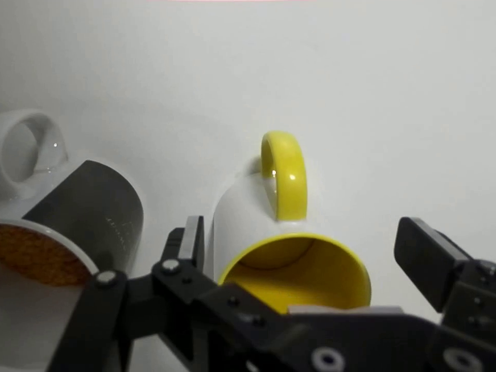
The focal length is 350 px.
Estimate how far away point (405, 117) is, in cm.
24.8
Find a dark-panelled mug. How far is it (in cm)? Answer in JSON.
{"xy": [53, 231], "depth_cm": 15.9}
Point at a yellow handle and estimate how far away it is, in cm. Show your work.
Pixel: (283, 164)
Endpoints: (278, 131), (289, 220)
Apparent size = sqrt((289 - 278)^2 + (220 - 131)^2) = 90 px
Physical size: about 4.9 cm
Depth = focal length * physical size / apparent size = 350 * 4.9 / 90 = 19.1 cm
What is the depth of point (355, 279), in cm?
19.3
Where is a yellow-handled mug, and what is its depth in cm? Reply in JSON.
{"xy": [294, 267], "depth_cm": 26.3}
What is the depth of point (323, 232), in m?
0.178
